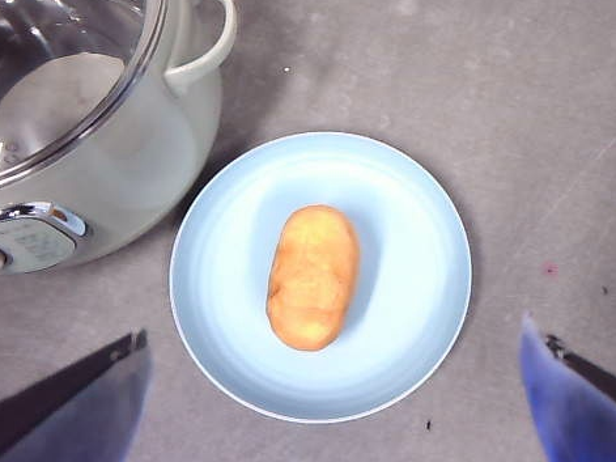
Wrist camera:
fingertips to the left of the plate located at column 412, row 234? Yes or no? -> Yes
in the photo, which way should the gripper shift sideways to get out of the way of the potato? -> Right
